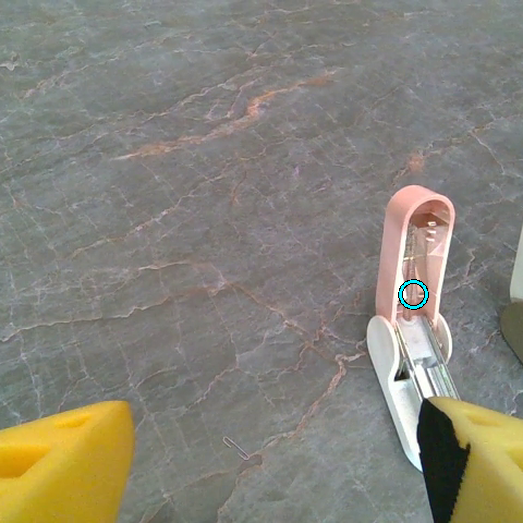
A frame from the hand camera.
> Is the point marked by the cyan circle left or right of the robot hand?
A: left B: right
B
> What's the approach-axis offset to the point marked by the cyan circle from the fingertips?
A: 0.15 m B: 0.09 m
B
